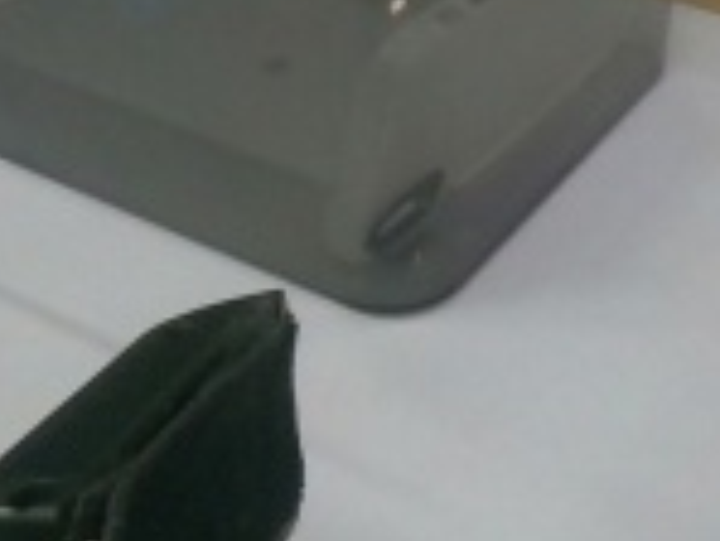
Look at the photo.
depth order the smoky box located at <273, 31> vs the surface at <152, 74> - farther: The surface at <152, 74>.
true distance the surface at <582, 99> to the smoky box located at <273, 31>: 105 mm.
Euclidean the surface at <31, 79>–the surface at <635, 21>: 170 mm.
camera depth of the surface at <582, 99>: 301 mm.
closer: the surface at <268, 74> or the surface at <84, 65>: The surface at <268, 74>.
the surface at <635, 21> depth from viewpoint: 312 mm.
